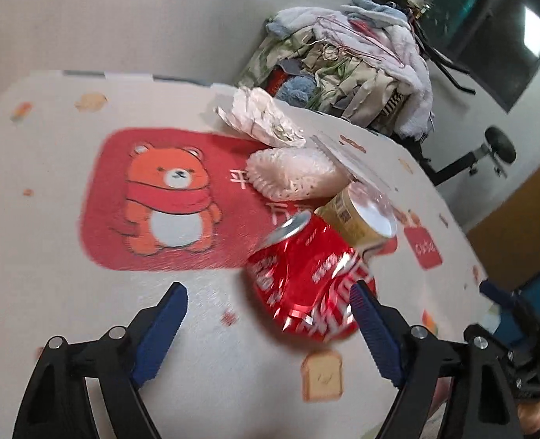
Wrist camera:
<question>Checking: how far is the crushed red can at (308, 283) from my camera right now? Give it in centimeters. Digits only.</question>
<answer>16.7</answer>
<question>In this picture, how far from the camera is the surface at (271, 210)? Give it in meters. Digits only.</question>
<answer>0.251</answer>
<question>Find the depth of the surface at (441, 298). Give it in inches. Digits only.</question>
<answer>11.3</answer>
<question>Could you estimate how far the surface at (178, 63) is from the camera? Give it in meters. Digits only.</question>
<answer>0.823</answer>
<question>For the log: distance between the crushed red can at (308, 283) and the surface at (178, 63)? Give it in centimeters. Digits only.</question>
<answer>105.5</answer>
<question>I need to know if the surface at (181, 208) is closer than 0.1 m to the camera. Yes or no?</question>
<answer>no</answer>
